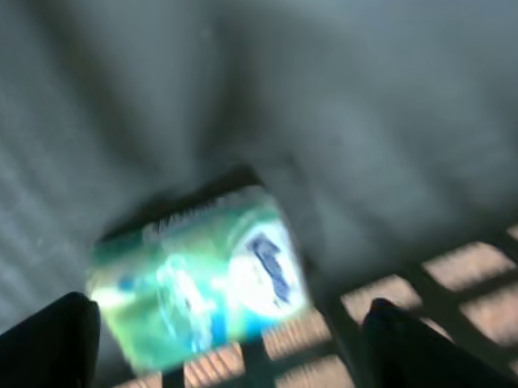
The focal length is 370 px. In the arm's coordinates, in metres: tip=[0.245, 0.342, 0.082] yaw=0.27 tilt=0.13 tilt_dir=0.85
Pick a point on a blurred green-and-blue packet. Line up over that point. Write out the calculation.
Blurred green-and-blue packet: pixel (199, 276)
Going straight down, the gripper lands at: (216, 254)
Error right in the picture ≈ -0.005 m
Error up in the picture ≈ -0.008 m
Picture right, in the arm's axes = (cos(yaw), sin(yaw)) = (cos(0.27), sin(0.27)) = (0.964, 0.267)
Picture up, in the arm's axes = (-sin(yaw), cos(yaw)) = (-0.267, 0.964)
Move = error right · picture right + error up · picture up = -0.005 · (0.964, 0.267) + (-0.008) · (-0.267, 0.964) = (-0.003, -0.009) m
New position = tip + move = (0.245, 0.342) + (-0.003, -0.009) = (0.242, 0.333) m
Distance to move = √((-0.003)² + (-0.009)²) = 0.009 m
Lined up before moving (within 0.02 m)? 0.009 < 0.02, so yes
